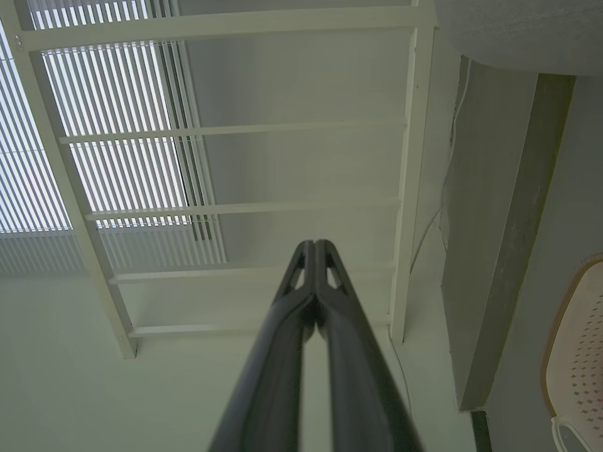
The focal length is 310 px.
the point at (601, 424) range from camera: 39.0 centimeters
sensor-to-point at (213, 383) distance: 89.8 centimeters
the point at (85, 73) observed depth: 68.1 centimeters
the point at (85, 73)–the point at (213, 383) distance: 87.1 centimeters
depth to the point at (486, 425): 82.8 centimeters
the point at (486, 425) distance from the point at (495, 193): 66.3 centimeters
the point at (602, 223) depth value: 45.1 centimeters
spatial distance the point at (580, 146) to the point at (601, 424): 41.2 centimeters
